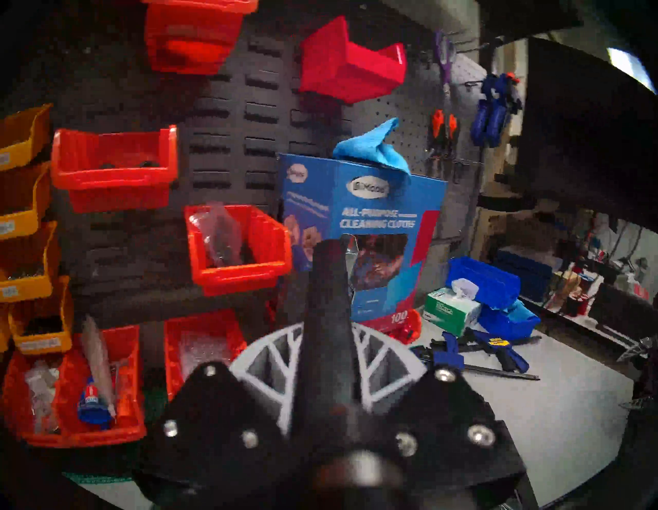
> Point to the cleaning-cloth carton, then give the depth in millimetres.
(359,220), 268 millimetres
